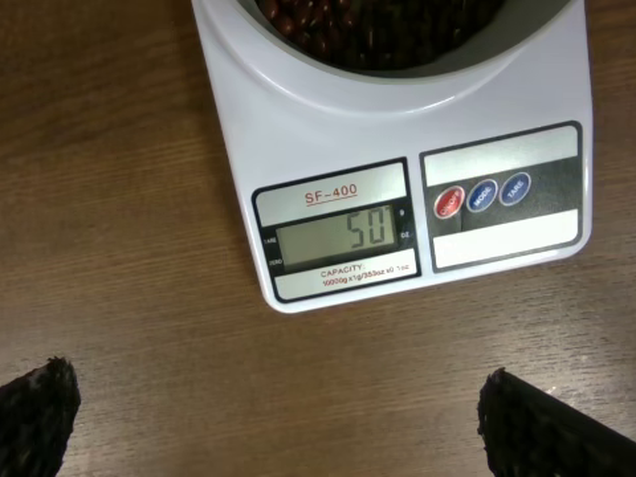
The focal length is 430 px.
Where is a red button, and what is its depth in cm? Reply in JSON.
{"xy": [452, 198], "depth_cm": 18.8}
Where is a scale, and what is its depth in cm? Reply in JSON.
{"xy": [414, 170], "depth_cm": 18.5}
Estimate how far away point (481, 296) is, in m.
0.216
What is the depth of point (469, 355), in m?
0.222
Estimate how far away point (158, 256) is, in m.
0.216
